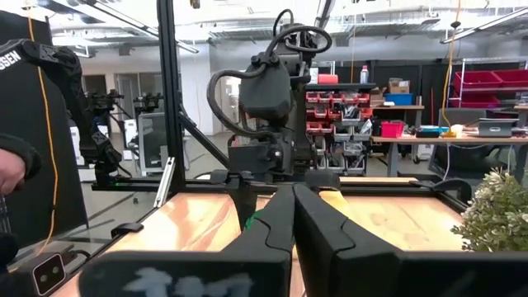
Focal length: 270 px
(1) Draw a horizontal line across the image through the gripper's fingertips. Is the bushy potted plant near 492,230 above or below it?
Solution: below
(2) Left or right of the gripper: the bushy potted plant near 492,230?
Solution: right
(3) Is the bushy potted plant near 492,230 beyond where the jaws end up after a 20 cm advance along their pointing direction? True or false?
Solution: false
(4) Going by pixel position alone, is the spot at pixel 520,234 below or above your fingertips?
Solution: below
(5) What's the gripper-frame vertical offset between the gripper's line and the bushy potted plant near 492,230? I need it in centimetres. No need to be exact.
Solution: down: 11 cm
